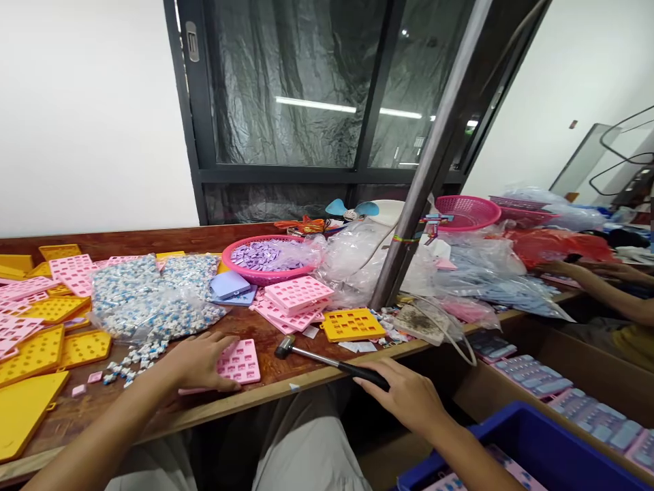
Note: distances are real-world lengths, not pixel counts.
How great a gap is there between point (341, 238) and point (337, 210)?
0.39 m

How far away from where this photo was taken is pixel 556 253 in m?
1.32

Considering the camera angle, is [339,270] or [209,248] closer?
[339,270]

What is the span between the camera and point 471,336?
84.3 cm

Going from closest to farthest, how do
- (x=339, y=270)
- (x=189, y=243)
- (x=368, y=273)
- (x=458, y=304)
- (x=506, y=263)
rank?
(x=368, y=273) < (x=339, y=270) < (x=458, y=304) < (x=189, y=243) < (x=506, y=263)

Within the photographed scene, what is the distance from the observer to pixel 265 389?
1.174 feet

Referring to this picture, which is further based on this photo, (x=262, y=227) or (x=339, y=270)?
(x=262, y=227)

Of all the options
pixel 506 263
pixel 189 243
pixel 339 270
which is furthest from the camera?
pixel 506 263

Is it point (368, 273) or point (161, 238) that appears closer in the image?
point (368, 273)

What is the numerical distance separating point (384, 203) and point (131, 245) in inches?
41.97

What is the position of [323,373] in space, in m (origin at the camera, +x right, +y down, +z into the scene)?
(-0.009, 0.320, 0.416)

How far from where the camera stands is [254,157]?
0.90m

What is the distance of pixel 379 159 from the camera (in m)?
1.33

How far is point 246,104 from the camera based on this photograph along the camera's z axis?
80.6 centimetres

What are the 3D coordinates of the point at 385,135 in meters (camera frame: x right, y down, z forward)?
(0.295, -0.770, 1.259)

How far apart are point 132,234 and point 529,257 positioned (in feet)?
5.62

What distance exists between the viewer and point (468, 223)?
4.658 ft

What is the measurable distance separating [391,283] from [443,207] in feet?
3.93

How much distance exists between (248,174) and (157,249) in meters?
0.54

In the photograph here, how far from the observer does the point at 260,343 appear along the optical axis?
46.1cm

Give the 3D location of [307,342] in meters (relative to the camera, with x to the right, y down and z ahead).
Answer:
(-0.045, 0.292, 0.492)

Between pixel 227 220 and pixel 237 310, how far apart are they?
696 millimetres

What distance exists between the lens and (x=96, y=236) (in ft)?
2.01
